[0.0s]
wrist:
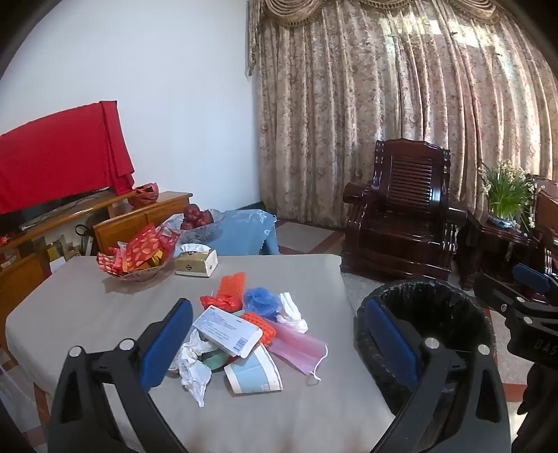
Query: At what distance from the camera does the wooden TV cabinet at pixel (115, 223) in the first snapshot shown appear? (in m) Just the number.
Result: 1.09
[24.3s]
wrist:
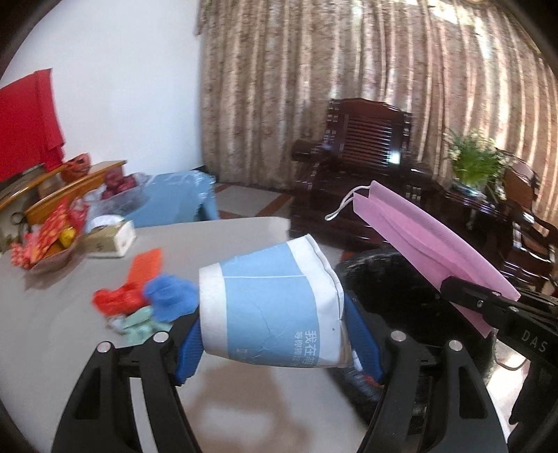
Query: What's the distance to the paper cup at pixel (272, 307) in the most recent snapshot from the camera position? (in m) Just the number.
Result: 0.10
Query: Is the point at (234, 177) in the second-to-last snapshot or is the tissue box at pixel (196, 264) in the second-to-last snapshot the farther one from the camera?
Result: point at (234, 177) in the second-to-last snapshot
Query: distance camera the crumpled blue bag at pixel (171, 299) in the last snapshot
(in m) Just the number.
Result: 0.24
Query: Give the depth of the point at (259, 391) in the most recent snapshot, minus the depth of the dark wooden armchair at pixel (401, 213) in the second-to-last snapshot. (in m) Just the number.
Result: -1.40
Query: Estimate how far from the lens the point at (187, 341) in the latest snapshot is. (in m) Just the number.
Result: 0.07
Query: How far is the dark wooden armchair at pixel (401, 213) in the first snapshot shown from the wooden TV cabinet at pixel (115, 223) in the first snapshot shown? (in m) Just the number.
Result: 2.16
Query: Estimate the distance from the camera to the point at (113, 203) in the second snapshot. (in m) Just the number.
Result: 0.50
